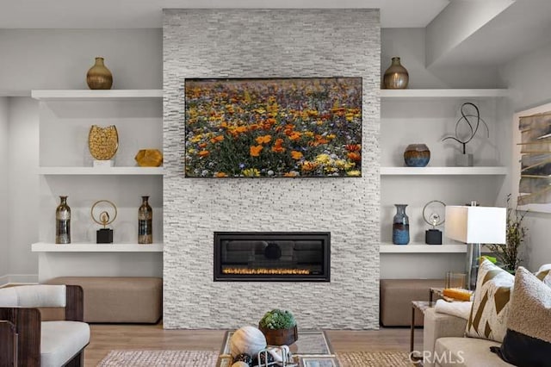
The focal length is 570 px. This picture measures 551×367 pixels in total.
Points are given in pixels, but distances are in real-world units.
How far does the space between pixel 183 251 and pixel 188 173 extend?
0.70m

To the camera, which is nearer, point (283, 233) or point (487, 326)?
point (487, 326)

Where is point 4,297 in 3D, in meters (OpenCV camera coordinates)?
(-1.61, 0.68, 3.38)

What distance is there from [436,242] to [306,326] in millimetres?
1456

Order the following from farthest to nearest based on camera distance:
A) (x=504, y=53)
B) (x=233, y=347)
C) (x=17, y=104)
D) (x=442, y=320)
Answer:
(x=17, y=104) → (x=504, y=53) → (x=442, y=320) → (x=233, y=347)

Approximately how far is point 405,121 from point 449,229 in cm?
170

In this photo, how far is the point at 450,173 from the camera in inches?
207

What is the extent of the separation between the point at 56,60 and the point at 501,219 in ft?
14.2

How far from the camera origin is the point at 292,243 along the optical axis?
5102 mm

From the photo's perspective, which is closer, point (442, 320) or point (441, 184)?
point (442, 320)

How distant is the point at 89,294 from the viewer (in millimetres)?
5148

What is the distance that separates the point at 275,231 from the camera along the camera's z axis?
16.5ft

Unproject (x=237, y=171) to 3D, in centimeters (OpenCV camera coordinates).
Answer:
(-34, -11, 496)

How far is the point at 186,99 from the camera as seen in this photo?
16.4 feet

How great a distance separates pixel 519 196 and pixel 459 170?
577 millimetres

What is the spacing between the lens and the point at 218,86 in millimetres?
4980

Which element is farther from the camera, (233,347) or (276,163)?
(276,163)

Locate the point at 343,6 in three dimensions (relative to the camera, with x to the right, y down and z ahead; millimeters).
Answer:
(595, -1538, 4934)

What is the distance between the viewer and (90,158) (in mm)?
5531

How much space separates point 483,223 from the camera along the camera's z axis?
12.7 ft

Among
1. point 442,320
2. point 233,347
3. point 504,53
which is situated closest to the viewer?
point 233,347

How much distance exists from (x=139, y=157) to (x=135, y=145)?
0.23 m

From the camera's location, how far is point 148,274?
219 inches
